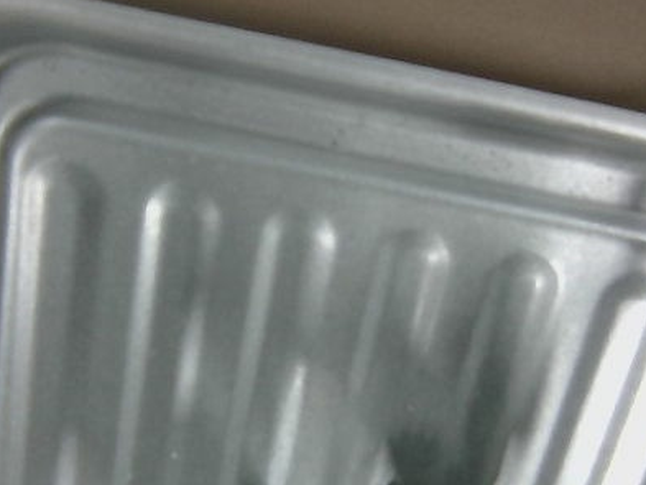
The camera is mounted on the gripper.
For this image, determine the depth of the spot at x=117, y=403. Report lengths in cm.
14.3 centimetres, roughly.

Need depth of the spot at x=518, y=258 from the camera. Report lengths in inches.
Approximately 5.3 inches.

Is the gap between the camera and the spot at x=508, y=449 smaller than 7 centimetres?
No.

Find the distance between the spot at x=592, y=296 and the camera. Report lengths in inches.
5.3 inches.

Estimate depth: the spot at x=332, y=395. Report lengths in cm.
Somewhere near 14.1 centimetres.

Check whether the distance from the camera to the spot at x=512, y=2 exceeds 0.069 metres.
Yes.

